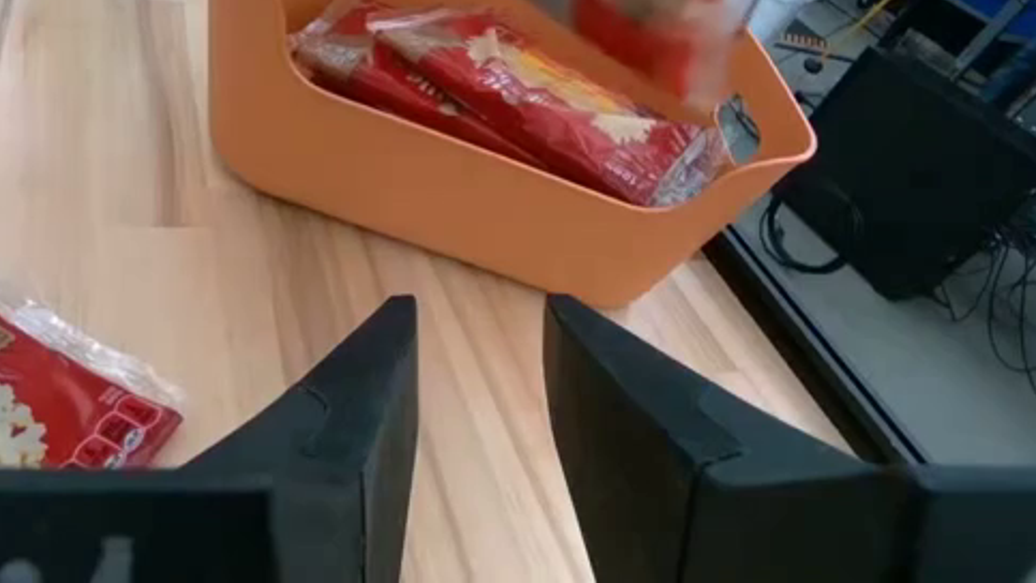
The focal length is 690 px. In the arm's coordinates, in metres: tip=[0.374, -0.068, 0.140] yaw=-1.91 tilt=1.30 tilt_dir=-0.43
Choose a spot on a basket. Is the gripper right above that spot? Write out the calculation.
Basket: at (490, 208)
Spot straight below the gripper: below the image
Gap right in the image ≈ 0.053 m
Gap up in the image ≈ 0.172 m
Image right, in the arm's axes = (cos(yaw), sin(yaw)) = (cos(-1.91), sin(-1.91)) = (-0.333, -0.943)
Image up, in the arm's axes = (-sin(yaw), cos(yaw)) = (0.943, -0.333)
Move = gap right × image right + gap up × image up = 0.053 × (-0.333, -0.943) + 0.172 × (0.943, -0.333) = (0.145, -0.107) m
Target = tip + move = (0.374, -0.068) + (0.145, -0.107) = (0.519, -0.175) m
Distance to move = √(0.145² + (-0.107)²) = 0.180 m
Lined up (within 0.02 m)? 0.180 ≥ 0.02, so no
